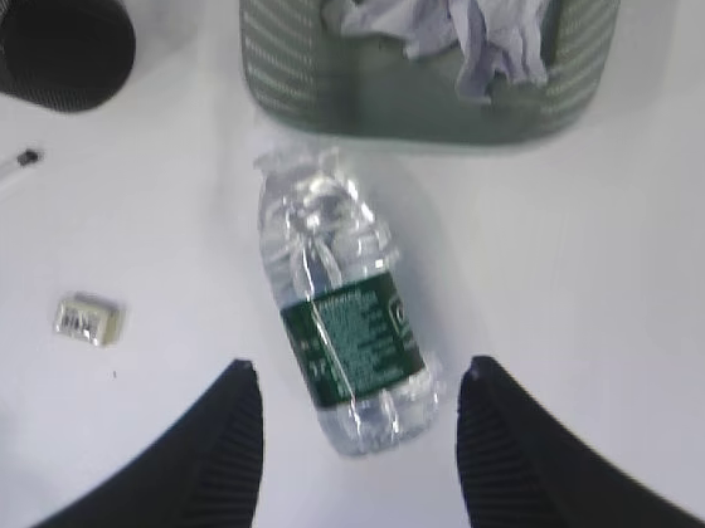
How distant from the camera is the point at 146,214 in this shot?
0.363 metres

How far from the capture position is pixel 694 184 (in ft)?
1.015

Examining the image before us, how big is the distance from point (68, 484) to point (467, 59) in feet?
1.097

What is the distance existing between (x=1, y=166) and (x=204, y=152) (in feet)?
0.425

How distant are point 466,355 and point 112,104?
25.0 cm

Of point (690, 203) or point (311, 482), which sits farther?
point (311, 482)

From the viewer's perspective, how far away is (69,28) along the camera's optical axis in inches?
12.05

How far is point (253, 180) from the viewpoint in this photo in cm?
35.1

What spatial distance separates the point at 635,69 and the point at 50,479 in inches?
15.86

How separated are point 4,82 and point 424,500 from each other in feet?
0.994

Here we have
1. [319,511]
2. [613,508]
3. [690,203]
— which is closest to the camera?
[613,508]

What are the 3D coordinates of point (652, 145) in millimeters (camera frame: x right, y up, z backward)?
(152, 60, -312)

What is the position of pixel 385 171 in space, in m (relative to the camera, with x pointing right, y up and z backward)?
(0.018, 0.051, -0.337)

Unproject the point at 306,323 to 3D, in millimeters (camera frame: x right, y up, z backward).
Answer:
(-21, -28, -289)

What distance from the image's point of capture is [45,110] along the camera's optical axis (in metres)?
0.373

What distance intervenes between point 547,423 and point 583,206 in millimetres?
251

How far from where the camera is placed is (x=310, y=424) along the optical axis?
1.147 ft

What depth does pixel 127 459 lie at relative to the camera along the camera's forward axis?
1.217ft

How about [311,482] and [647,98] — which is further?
[311,482]

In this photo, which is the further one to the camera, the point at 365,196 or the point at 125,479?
the point at 365,196

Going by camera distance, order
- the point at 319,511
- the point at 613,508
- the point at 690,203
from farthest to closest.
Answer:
the point at 319,511, the point at 690,203, the point at 613,508

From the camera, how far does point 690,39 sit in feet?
1.007

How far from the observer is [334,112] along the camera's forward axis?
0.340 metres
